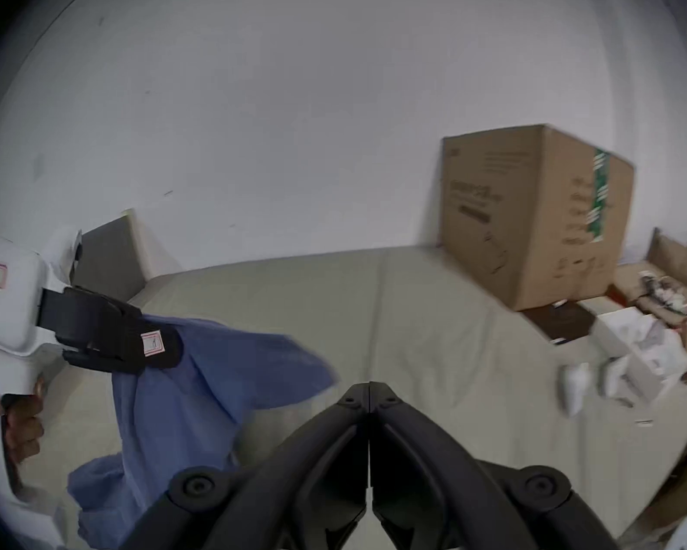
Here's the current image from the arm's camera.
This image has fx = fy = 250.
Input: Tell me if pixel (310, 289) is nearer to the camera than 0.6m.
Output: no
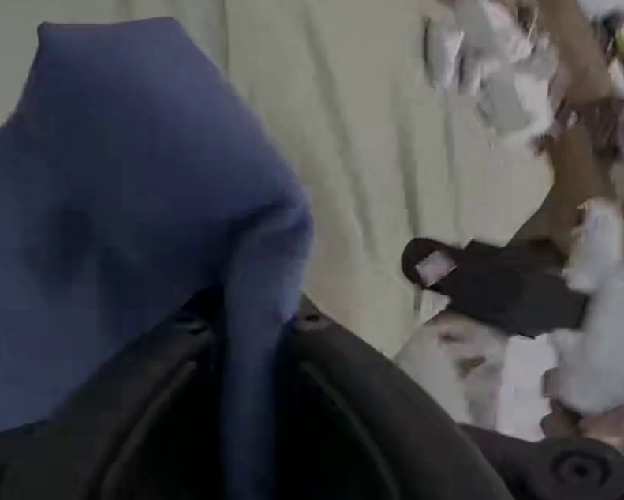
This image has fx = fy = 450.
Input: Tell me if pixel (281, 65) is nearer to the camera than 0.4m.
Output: yes
